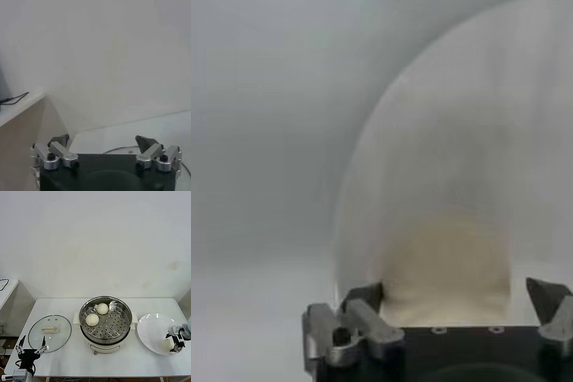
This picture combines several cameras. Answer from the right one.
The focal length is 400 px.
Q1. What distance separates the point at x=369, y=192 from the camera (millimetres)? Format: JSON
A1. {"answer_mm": 229}

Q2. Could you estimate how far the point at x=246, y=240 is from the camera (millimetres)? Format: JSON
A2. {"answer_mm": 249}

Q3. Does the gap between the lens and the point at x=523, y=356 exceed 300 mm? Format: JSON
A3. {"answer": false}

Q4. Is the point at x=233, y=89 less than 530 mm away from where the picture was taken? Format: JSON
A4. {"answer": true}

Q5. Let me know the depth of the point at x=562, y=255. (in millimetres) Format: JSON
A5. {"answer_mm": 246}

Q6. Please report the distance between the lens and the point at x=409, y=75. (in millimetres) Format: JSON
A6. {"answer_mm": 221}

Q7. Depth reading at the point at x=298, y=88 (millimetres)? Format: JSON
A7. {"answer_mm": 249}

